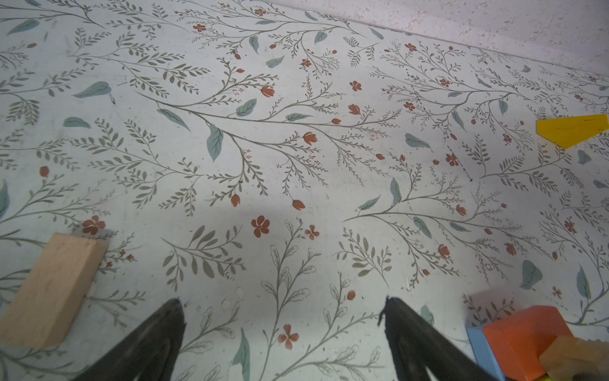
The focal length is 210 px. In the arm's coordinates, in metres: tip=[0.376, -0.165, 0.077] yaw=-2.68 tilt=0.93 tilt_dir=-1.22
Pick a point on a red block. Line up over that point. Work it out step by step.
Red block: pixel (519, 336)
Where the gripper would land: (269, 308)
Gap right in the image ~ 0.175 m
Gap up in the image ~ -0.018 m
Image right, in the arm's axes = (cos(yaw), sin(yaw)) = (cos(-2.68), sin(-2.68)) = (-0.895, -0.445)
Image up, in the arm's axes = (-sin(yaw), cos(yaw)) = (0.445, -0.895)
Move = gap right * image right + gap up * image up = 0.175 * (-0.895, -0.445) + (-0.018) * (0.445, -0.895) = (-0.165, -0.062) m
Goal = tip + move = (0.376, -0.165) + (-0.165, -0.062) = (0.211, -0.227) m
Length of the move = sqrt((-0.165)**2 + (-0.062)**2) = 0.176 m
Lined up before moving (within 0.02 m)? 0.176 >= 0.02, so no
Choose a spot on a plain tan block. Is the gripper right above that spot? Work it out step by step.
Plain tan block: pixel (36, 320)
Where the gripper would land: (269, 308)
Gap right in the image ~ -0.139 m
Gap up in the image ~ -0.006 m
Image right, in the arm's axes = (cos(yaw), sin(yaw)) = (cos(-2.68), sin(-2.68)) = (-0.895, -0.445)
Image up, in the arm's axes = (-sin(yaw), cos(yaw)) = (0.445, -0.895)
Move = gap right * image right + gap up * image up = -0.139 * (-0.895, -0.445) + (-0.006) * (0.445, -0.895) = (0.122, 0.067) m
Goal = tip + move = (0.376, -0.165) + (0.122, 0.067) = (0.498, -0.098) m
Length of the move = sqrt(0.122**2 + 0.067**2) = 0.139 m
Lined up (within 0.02 m)? 0.139 >= 0.02, so no
